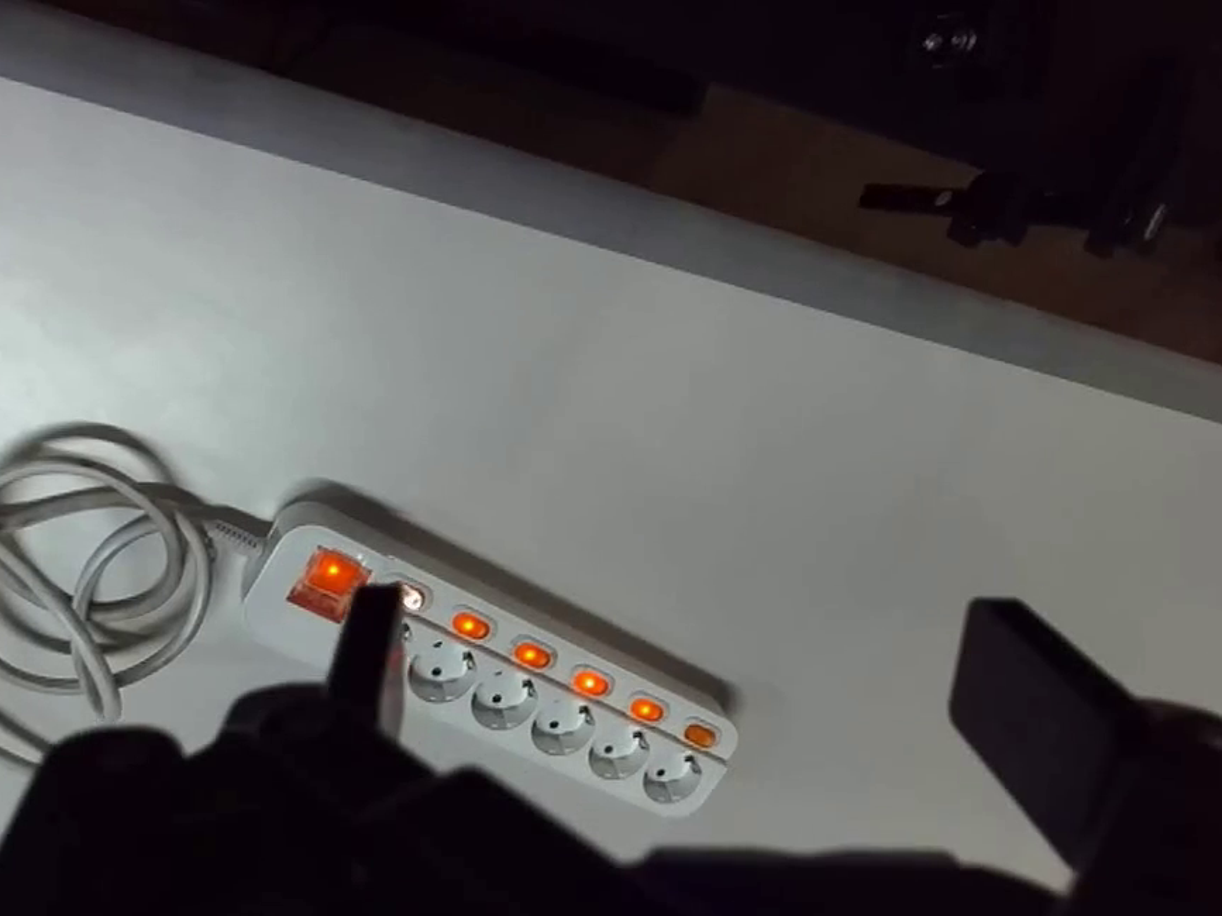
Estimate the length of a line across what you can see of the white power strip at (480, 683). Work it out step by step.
True span ≈ 8.4 cm
Edge pixels: (459, 730), (519, 600)
Span in the image = √((519 - 459)² + (730 - 600)²) = 143 px
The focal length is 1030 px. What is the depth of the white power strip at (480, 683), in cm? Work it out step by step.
Distance = focal length · true span / span in the image = 1030 · 8.4 / 143 = 60.5 cm
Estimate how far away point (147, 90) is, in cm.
47.2
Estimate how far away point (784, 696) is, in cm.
68.0
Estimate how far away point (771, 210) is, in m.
1.427
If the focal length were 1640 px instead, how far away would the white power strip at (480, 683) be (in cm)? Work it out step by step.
Distance = focal length · true span / span in the image = 1640 · 8.4 / 143 = 96.3 cm
